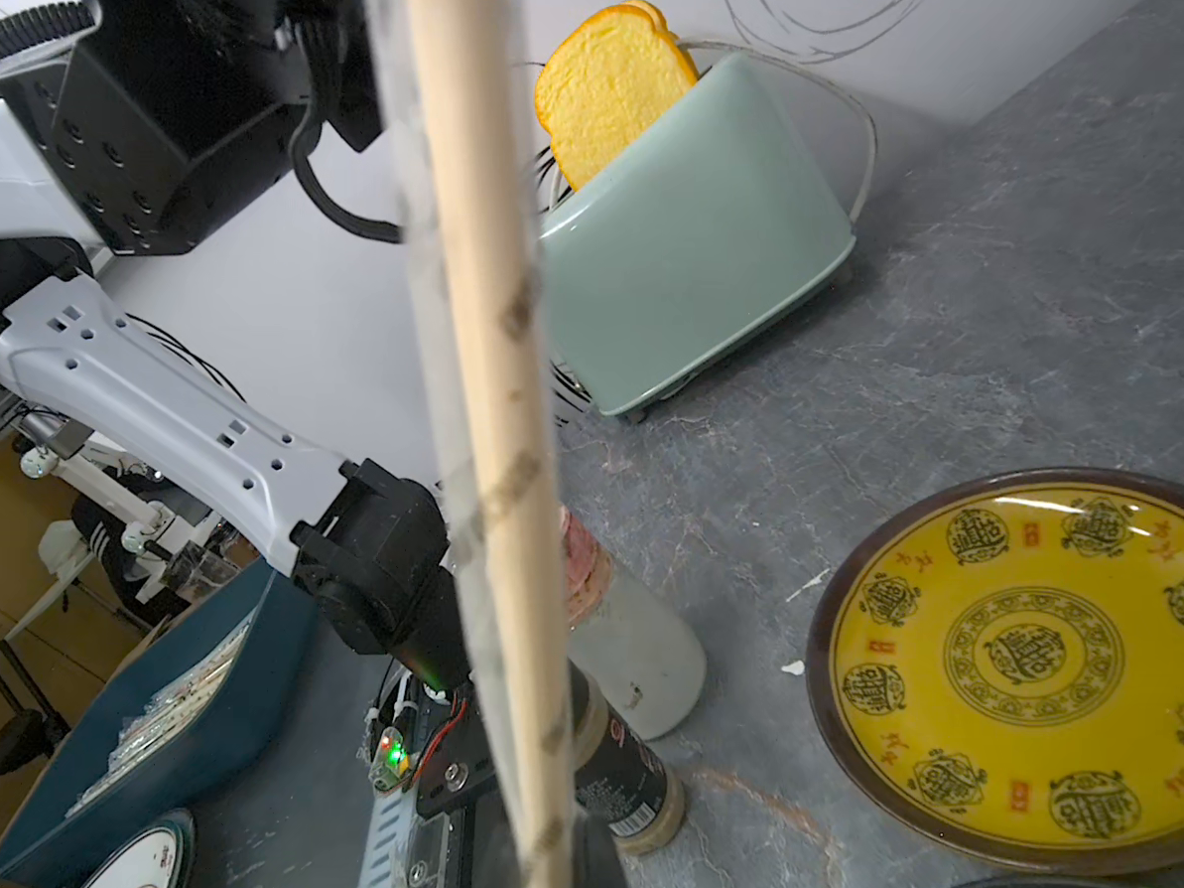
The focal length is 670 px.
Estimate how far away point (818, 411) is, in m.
0.42
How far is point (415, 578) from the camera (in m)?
0.40
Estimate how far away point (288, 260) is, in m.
0.65
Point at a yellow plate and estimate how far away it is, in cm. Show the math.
Location: (1073, 652)
Endpoints: (1072, 470), (1072, 871)
Span in pixels = 871 − 470 = 401 px
Physical span ≈ 14.1 cm
Distance from the camera = focal length × physical span ÷ span in pixels = 670 × 14.1 ÷ 401 = 23.6 cm
